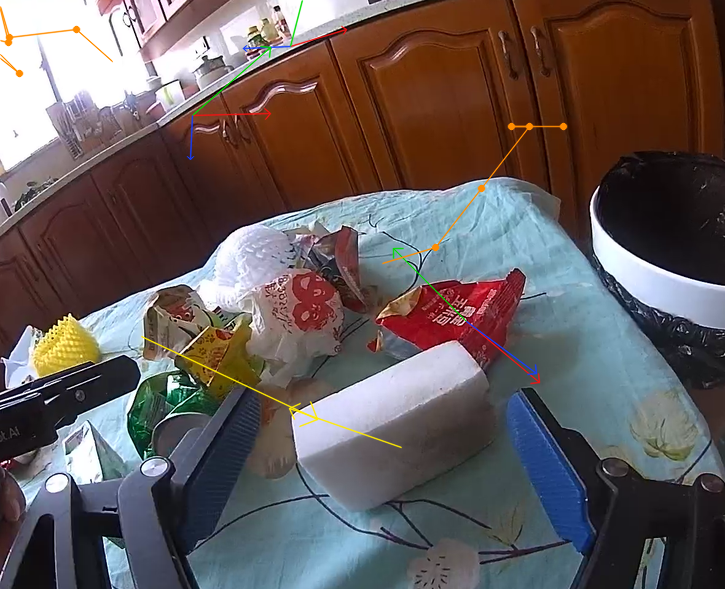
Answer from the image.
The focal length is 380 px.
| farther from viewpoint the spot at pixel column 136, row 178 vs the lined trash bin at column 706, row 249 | the spot at pixel column 136, row 178 |
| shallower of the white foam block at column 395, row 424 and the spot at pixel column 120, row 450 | the white foam block at column 395, row 424 |
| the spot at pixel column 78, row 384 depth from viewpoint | 0.135 m |
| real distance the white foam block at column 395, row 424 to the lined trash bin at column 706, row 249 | 0.353 m |
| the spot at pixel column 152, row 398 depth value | 0.227 m |
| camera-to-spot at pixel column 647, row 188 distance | 0.259 m |
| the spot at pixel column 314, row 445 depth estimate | 0.135 m |
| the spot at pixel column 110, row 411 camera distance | 0.300 m |
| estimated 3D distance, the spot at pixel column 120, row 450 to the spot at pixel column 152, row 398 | 0.085 m |
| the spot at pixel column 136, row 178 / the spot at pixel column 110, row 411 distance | 1.290 m |
